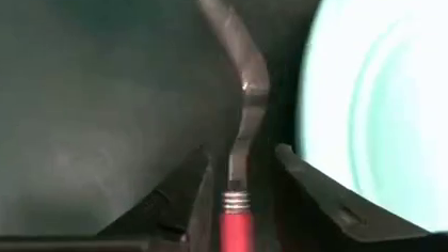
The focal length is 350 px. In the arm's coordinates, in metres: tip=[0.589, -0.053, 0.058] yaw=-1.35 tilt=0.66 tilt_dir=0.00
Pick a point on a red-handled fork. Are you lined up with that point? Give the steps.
Red-handled fork: at (246, 127)
Going straight down, the gripper lands at: (225, 176)
Gap right in the image ≈ 0.010 m
Gap up in the image ≈ 0.021 m
Image right, in the arm's axes = (cos(yaw), sin(yaw)) = (cos(-1.35), sin(-1.35)) = (0.219, -0.976)
Image up, in the arm's axes = (-sin(yaw), cos(yaw)) = (0.976, 0.219)
Move = gap right × image right + gap up × image up = 0.010 × (0.219, -0.976) + 0.021 × (0.976, 0.219) = (0.023, -0.005) m
Goal = tip + move = (0.589, -0.053) + (0.023, -0.005) = (0.612, -0.058) m
Distance to move = √(0.023² + (-0.005)²) = 0.024 m
Lined up (within 0.02 m)? 0.024 ≥ 0.02, so no
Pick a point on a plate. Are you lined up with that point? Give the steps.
Plate: at (430, 76)
Going straight down, the gripper lands at: (225, 176)
Gap right in the image ≈ 0.100 m
Gap up in the image ≈ 0.048 m
Image right, in the arm's axes = (cos(yaw), sin(yaw)) = (cos(-1.35), sin(-1.35)) = (0.219, -0.976)
Image up, in the arm's axes = (-sin(yaw), cos(yaw)) = (0.976, 0.219)
Move = gap right × image right + gap up × image up = 0.100 × (0.219, -0.976) + 0.048 × (0.976, 0.219) = (0.069, -0.087) m
Goal = tip + move = (0.589, -0.053) + (0.069, -0.087) = (0.658, -0.140) m
Distance to move = √(0.069² + (-0.087)²) = 0.111 m
Lined up (within 0.02 m)? 0.111 ≥ 0.02, so no
